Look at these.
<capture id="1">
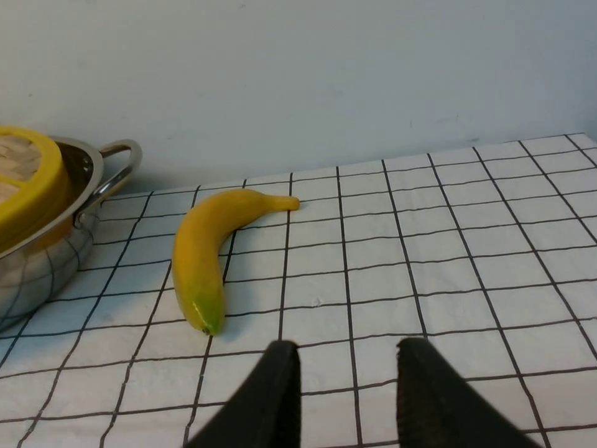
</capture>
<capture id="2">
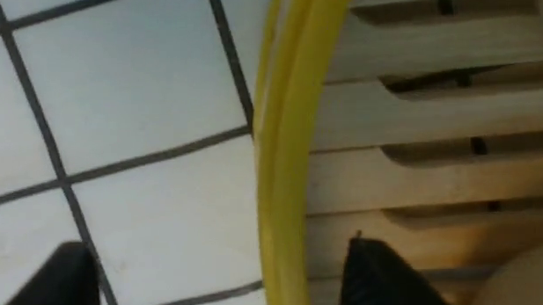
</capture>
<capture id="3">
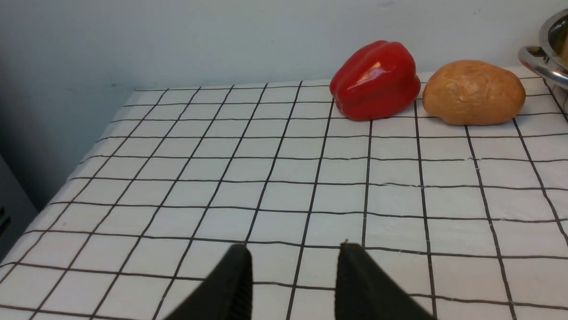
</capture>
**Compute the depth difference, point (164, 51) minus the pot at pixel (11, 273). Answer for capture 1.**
Around 0.134 metres

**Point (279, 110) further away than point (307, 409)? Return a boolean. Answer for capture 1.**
True

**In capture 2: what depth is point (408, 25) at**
Around 0.163 metres

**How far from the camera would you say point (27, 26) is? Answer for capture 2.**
Around 0.163 metres

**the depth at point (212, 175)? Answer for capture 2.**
Around 0.175 metres

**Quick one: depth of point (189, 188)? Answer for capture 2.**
Around 0.176 metres

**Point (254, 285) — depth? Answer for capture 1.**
Around 0.433 metres

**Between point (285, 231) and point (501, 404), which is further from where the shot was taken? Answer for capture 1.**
Point (285, 231)

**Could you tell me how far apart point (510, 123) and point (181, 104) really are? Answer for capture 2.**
Around 0.069 metres

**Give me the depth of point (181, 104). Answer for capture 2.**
Around 0.169 metres

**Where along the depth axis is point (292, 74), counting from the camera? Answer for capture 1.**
Around 0.543 metres

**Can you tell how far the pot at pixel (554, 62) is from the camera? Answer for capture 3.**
Around 0.378 metres

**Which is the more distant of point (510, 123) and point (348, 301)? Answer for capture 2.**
Point (510, 123)

